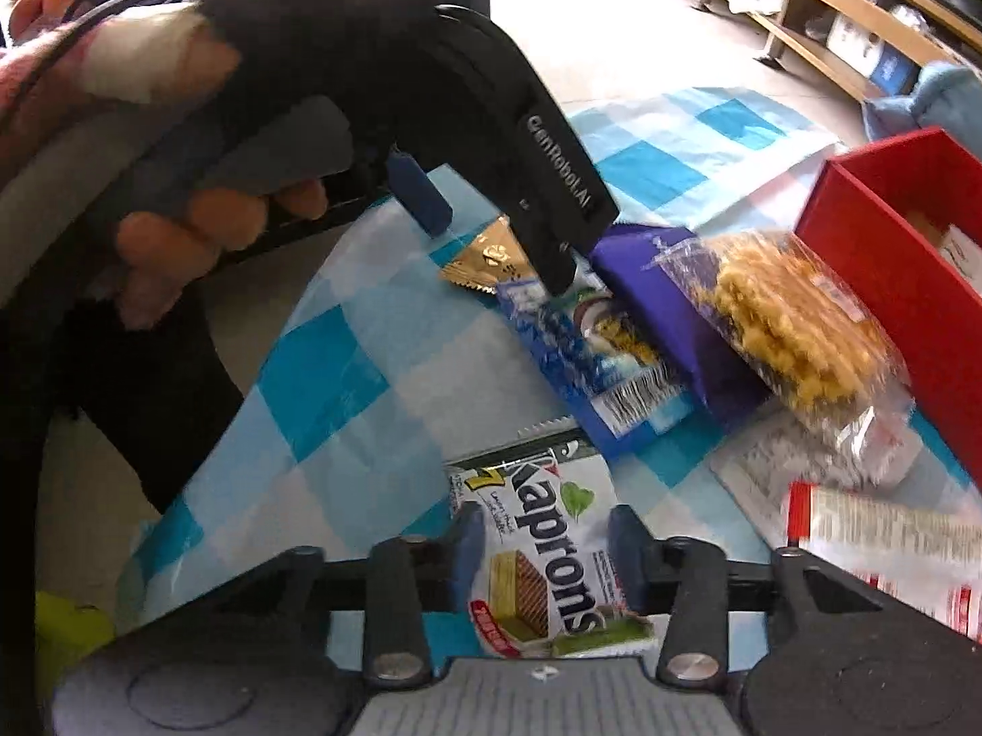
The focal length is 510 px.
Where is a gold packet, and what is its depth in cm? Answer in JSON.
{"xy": [492, 261], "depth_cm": 22.7}
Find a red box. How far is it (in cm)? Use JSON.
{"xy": [976, 383], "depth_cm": 15.8}
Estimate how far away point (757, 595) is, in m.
0.084
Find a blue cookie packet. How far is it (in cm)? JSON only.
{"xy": [612, 380], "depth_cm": 18.6}
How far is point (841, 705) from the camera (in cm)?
4.3
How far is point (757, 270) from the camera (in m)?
0.179
